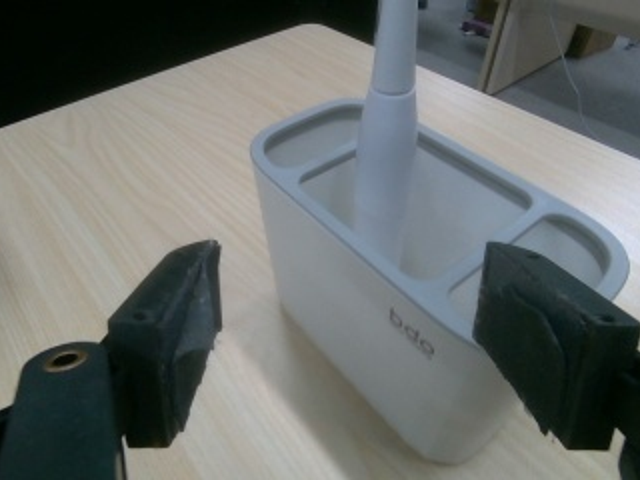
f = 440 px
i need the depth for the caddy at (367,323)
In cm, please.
17.5 cm.
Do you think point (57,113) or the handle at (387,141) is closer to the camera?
The handle at (387,141).
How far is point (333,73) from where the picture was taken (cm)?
48.0 cm.
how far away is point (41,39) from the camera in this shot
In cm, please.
47.1 cm.
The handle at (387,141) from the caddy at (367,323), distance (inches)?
2.8 in.
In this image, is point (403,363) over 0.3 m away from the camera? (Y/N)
N.
